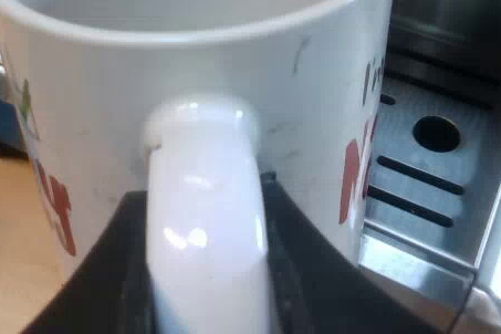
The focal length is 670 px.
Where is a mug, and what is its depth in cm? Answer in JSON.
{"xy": [190, 13], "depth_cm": 17.8}
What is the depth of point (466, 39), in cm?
31.0
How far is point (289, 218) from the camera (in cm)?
9.3
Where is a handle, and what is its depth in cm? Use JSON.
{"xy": [201, 212], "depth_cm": 9.2}
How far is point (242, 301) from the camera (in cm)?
8.6
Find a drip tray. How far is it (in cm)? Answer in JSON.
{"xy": [445, 168], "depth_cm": 27.5}
